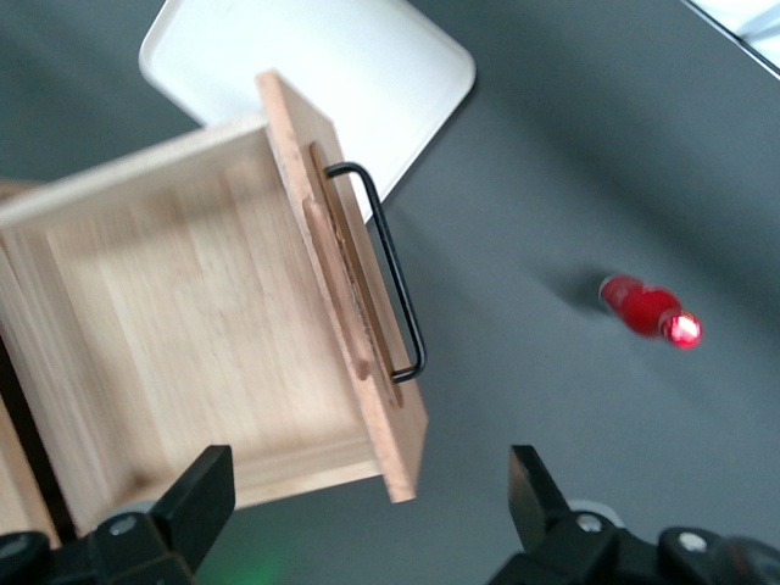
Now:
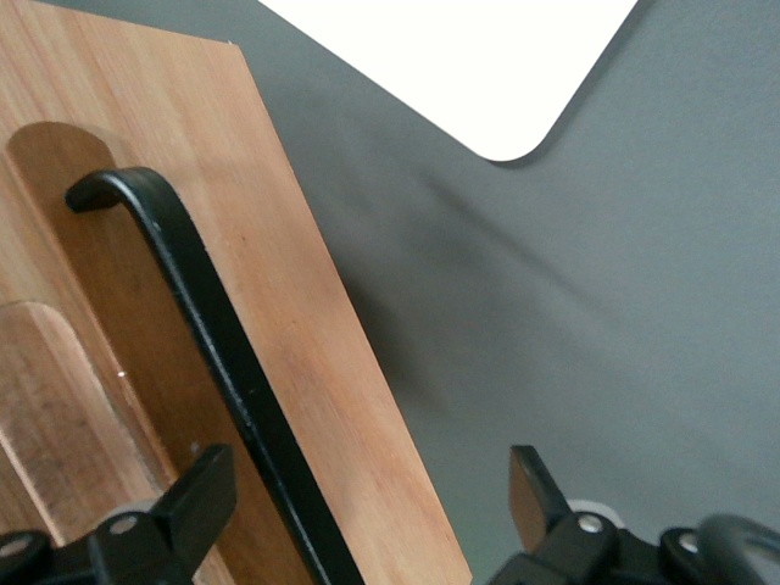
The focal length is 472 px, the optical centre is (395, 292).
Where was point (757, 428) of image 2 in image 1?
[464, 387]
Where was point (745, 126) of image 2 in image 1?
[451, 232]
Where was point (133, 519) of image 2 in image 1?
on the gripper
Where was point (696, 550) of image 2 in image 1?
on the gripper
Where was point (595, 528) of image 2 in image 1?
on the gripper
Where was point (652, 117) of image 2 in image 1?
[413, 223]
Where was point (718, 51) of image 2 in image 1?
[439, 198]
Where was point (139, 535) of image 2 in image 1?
on the gripper
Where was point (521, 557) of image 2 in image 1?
on the gripper
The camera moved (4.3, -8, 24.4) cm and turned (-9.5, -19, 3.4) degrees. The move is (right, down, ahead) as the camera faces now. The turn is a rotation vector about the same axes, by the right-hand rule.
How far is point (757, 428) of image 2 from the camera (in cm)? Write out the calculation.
In image 1: (464, 387)
Lens distortion: small
With the camera's turn undone = (464, 387) rotated by (9.5, 19, -3.4) degrees = (640, 303)
Shift in y = 303 − 428 = -125 px
Pixels from centre = 303 − 292 = 11 px
Depth = (focal length × move down − pixels from centre × move ahead) ÷ shift = (472 × (-8) − 11 × 24.4) ÷ (-125) = (-3776 − 268.4) ÷ (-125) = -4044.4 ÷ (-125) = 32.4 cm
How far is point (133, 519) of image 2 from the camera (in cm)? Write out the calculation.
In image 1: it moves with the camera, so can't triangulate
Depth ≈ 9.8 cm
